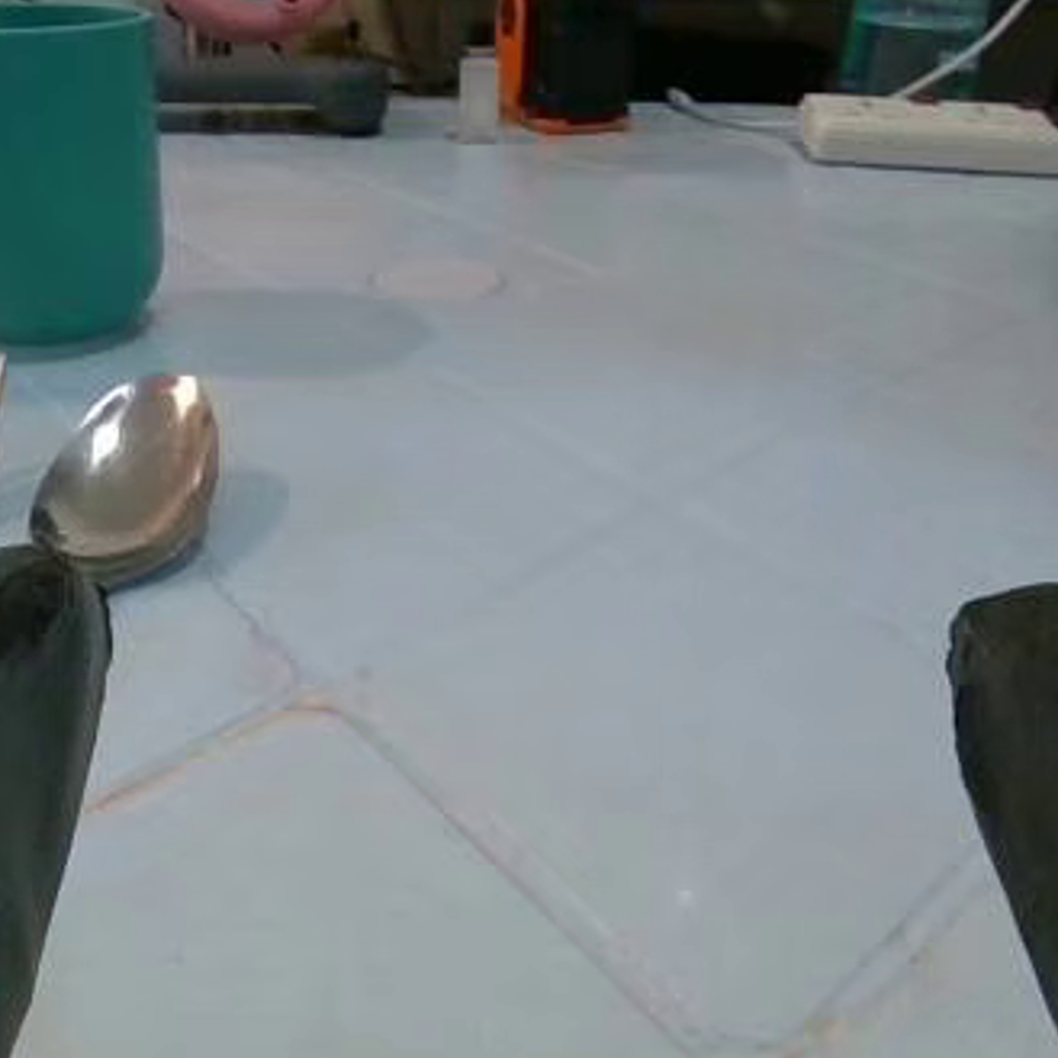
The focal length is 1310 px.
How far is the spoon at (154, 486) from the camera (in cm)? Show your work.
Actual size: about 3.6 cm
Edges: (76, 434), (204, 520)
Size in pixels = sqrt((204 - 76)^2 + (520 - 434)^2) = 154 px
Distance from the camera = focal length * actual size / size in pixels = 1310 * 3.6 / 154 = 30.6 cm
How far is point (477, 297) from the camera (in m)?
0.454
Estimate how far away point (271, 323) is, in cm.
42.9
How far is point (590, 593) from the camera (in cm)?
27.8
